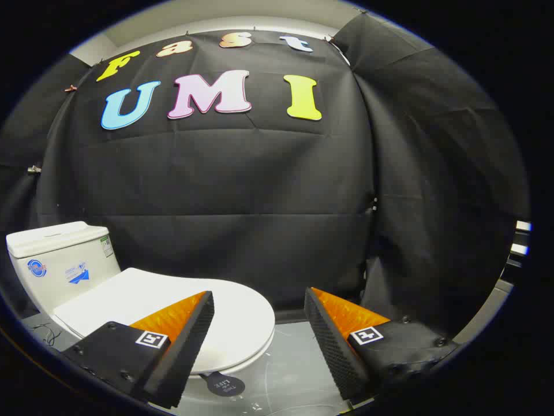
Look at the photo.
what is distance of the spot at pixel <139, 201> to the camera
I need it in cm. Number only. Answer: 61.0
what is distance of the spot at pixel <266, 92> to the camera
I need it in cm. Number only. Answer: 70.2
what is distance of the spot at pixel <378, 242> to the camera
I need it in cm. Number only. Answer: 78.7
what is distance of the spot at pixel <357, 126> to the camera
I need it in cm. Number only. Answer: 78.5
